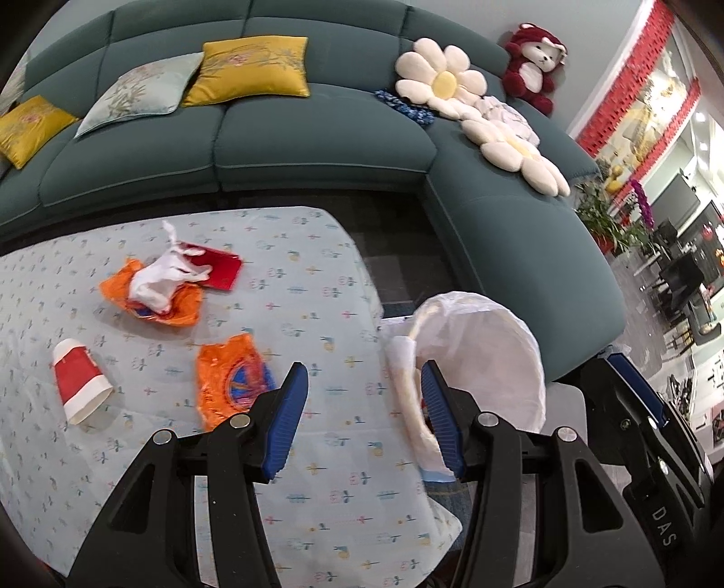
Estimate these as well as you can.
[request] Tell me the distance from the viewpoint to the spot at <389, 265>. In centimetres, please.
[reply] 101.0 centimetres
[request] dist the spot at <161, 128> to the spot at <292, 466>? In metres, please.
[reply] 0.884 metres
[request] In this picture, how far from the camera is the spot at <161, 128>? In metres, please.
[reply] 0.541 metres
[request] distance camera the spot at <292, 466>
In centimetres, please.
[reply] 24.4 centimetres
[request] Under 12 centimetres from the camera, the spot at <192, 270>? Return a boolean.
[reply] False
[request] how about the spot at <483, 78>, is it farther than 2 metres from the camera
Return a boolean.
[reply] False
